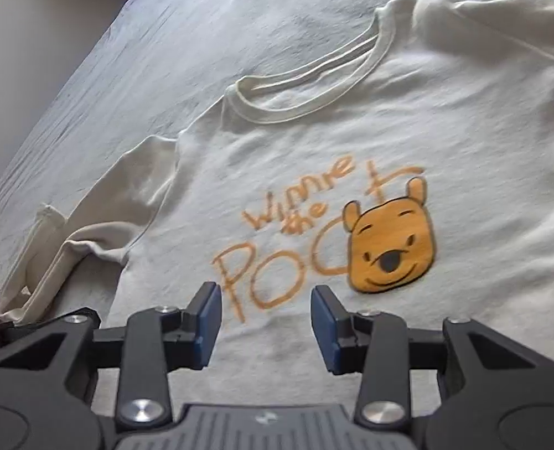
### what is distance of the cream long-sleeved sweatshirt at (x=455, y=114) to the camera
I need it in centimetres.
19.7 cm.

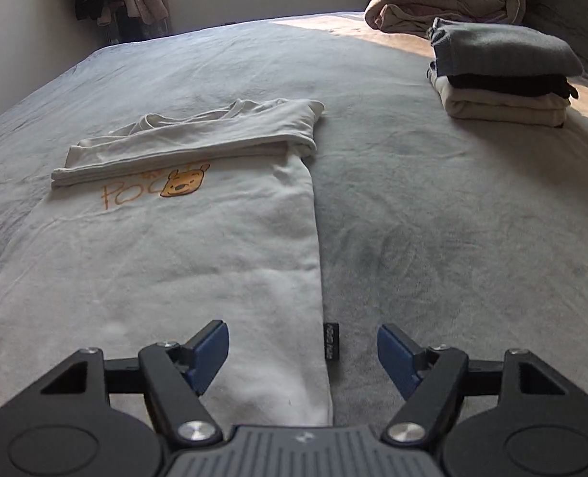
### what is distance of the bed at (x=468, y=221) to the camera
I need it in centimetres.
26.4 cm.

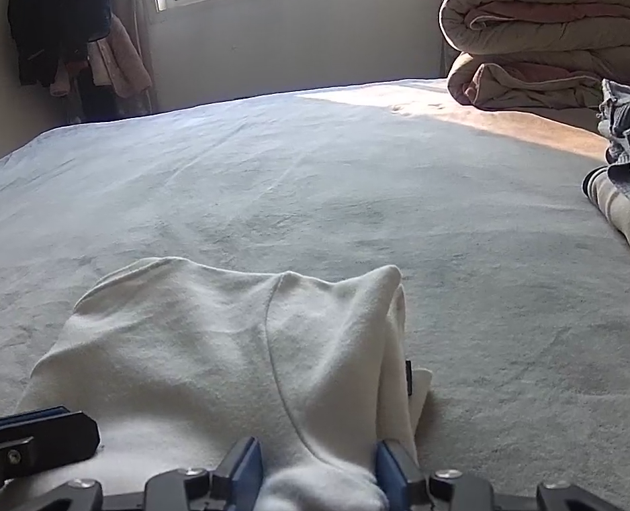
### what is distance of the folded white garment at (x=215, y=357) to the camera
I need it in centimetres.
17.5 cm.

